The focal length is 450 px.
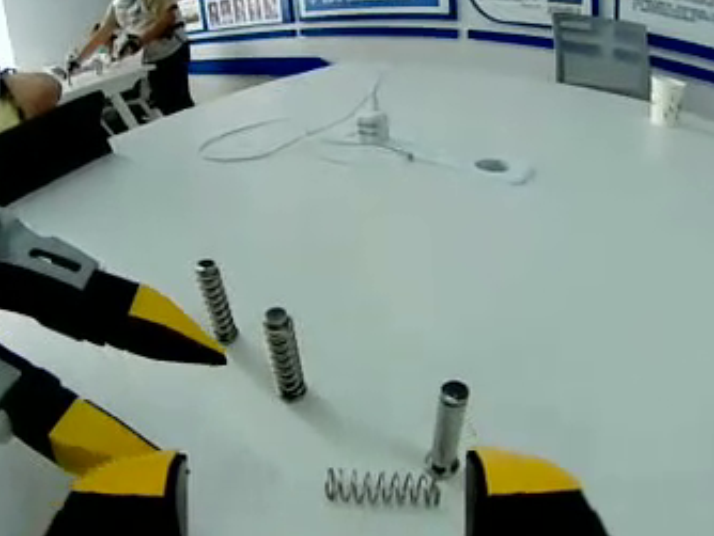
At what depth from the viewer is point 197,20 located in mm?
3422

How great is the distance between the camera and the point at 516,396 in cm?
23.2

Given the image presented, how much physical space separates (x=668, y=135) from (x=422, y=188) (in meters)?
0.50

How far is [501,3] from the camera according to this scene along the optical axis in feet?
6.15

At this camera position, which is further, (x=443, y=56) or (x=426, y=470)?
(x=443, y=56)

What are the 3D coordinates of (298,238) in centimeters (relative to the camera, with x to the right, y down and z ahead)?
(-5.1, -2.6, 39.2)

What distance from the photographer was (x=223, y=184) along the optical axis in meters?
0.51

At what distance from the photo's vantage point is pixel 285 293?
0.32 meters

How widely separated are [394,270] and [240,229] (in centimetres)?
15.8

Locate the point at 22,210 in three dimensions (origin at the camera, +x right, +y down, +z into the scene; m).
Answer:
(-0.483, -0.078, 0.517)

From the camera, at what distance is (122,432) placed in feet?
0.43

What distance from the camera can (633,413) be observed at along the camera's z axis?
0.683 feet

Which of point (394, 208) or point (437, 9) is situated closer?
point (394, 208)

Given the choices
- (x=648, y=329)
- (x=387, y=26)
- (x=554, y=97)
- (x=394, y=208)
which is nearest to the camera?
(x=648, y=329)

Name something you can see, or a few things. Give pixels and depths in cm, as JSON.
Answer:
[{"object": "loose spring", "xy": [383, 485], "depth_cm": 19.2}]

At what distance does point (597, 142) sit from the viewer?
570 millimetres

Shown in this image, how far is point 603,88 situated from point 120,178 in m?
1.72

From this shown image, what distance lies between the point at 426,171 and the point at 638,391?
34.1 centimetres
